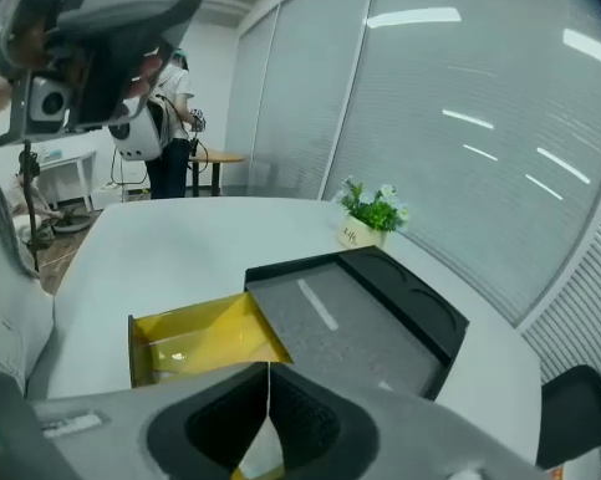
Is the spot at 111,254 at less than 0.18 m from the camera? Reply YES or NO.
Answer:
NO.
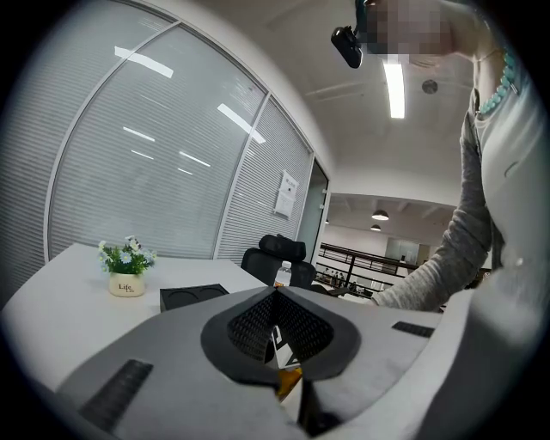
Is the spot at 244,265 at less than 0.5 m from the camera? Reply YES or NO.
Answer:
NO.
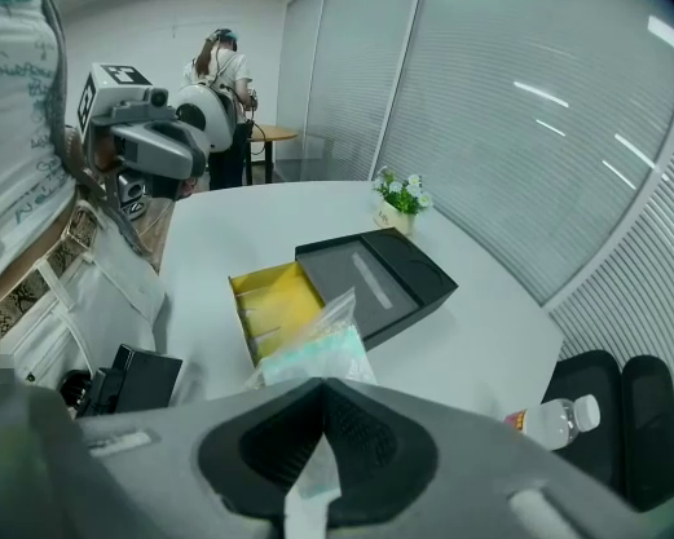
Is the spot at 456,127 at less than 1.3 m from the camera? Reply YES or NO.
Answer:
YES.
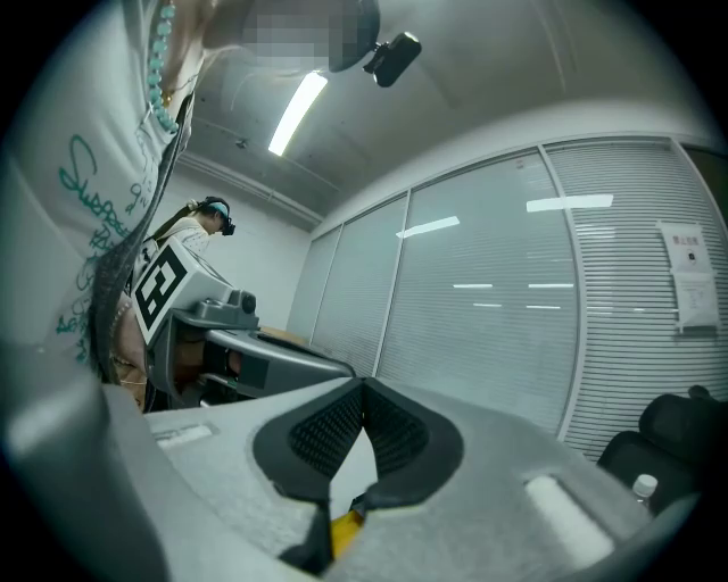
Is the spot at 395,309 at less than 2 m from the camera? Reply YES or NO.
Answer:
YES.
